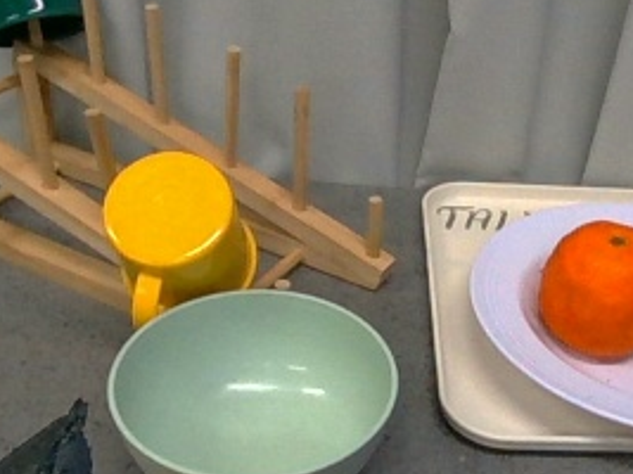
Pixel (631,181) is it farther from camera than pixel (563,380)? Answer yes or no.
yes
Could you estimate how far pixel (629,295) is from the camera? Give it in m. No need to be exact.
0.51 meters
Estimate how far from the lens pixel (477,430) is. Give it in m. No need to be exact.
0.49 meters
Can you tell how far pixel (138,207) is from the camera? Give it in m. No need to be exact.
0.49 meters
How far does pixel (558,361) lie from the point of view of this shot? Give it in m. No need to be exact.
0.52 meters
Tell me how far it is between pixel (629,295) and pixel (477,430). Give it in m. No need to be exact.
0.11 meters
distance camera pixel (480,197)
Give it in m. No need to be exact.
0.71 meters
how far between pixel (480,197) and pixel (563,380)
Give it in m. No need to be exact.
0.23 meters
